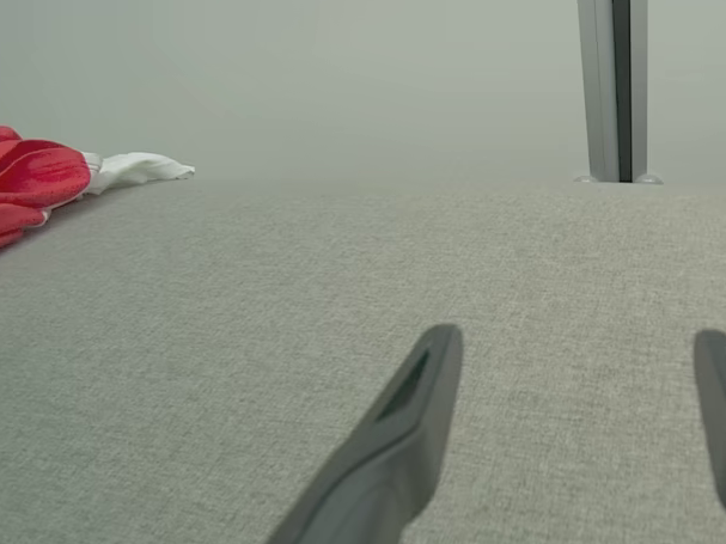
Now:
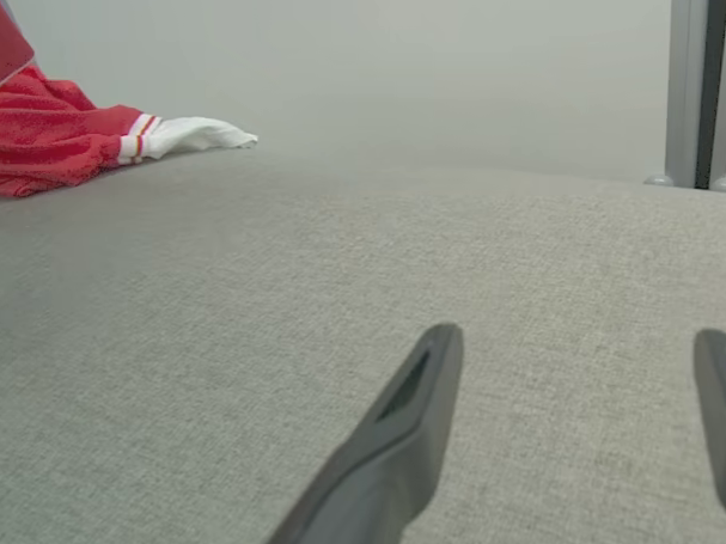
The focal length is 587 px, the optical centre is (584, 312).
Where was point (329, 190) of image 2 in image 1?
[267, 208]
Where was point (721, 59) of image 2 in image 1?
[630, 65]
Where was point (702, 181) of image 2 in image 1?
[626, 175]
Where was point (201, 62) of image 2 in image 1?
[130, 101]
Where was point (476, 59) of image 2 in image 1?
[402, 79]
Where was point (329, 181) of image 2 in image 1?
[267, 200]
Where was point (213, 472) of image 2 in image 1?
[181, 443]
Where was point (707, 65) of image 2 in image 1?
[618, 71]
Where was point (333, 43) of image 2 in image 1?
[261, 74]
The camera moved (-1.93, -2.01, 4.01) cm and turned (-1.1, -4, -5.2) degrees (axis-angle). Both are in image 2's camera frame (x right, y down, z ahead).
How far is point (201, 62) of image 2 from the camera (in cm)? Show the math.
Match in image 1: (130, 101)
Lens distortion: too large to triangulate
Estimated depth ≈ 77.4 cm
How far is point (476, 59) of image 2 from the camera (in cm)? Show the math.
Match in image 1: (402, 79)
Lens distortion: small
Without the rotation = (402, 79) rotated by (1.1, 4, 5.2) degrees = (467, 57)
Shift in x = 467 − 476 = -9 px, too small to triangulate
Estimated depth ≈ 65.7 cm
